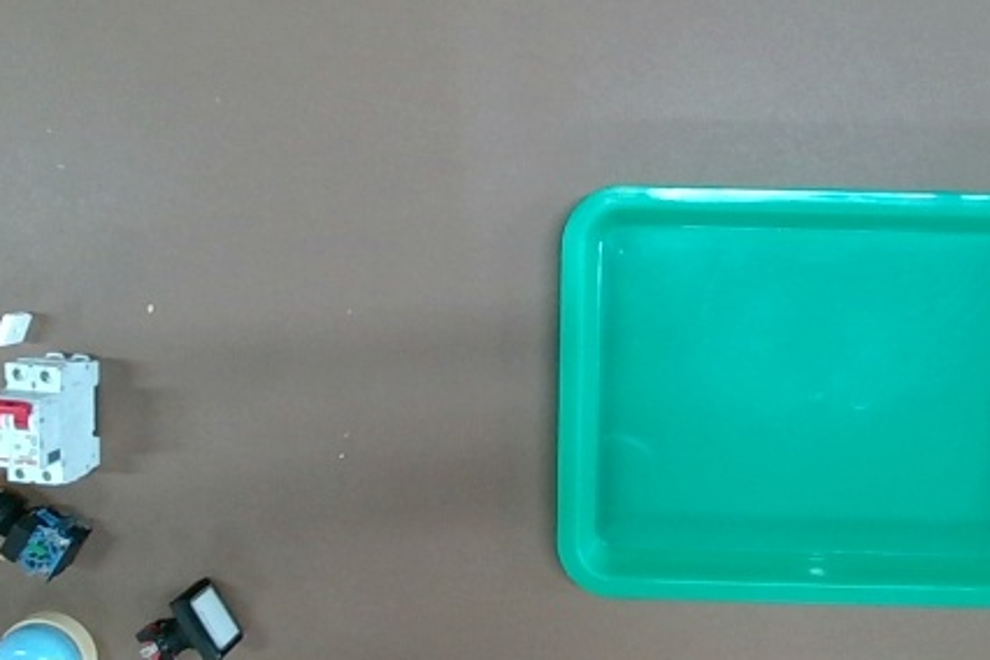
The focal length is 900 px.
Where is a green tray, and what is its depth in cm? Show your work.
Pixel: (826, 391)
Edges: (825, 599), (835, 191)
Size in the image = √((835 - 825)² + (599 - 191)²) = 408 px
Physical size ≈ 26.2 cm
Distance = focal length · physical size / size in the image = 900 · 26.2 / 408 = 57.8 cm
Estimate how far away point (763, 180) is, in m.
0.57
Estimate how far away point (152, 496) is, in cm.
61.3
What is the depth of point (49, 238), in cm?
58.6
